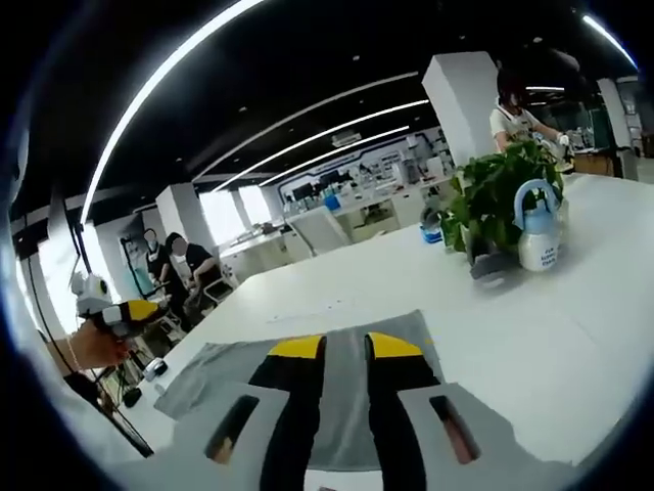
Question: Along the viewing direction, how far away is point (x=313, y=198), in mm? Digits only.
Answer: 5302

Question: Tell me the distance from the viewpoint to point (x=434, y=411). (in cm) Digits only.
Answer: 4.6

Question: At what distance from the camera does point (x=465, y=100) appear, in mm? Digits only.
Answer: 2260

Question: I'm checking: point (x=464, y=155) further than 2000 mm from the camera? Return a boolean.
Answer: true

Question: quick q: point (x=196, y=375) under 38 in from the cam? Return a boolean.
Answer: true

